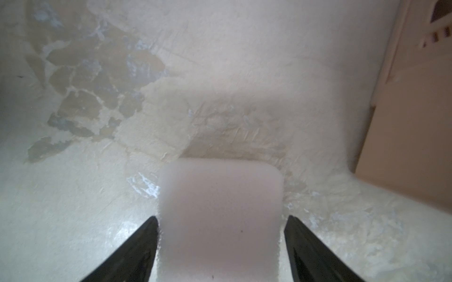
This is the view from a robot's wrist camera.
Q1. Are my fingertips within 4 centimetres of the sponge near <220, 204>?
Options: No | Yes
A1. Yes

